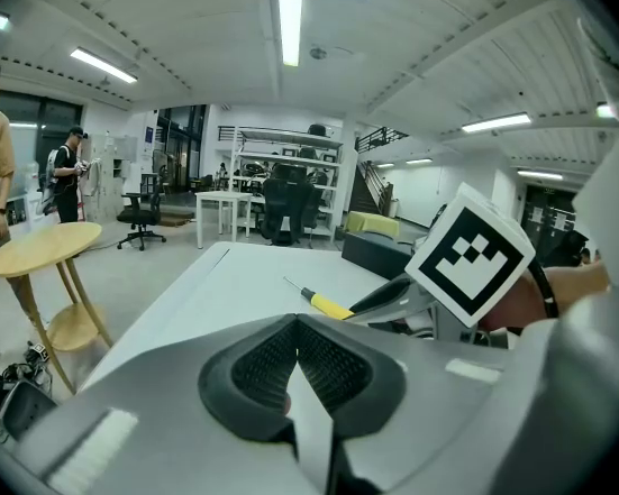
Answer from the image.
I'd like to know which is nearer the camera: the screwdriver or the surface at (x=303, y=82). The screwdriver.
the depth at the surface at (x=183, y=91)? 207 cm.
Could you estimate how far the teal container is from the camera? I can't tell, because I don't see any teal container.
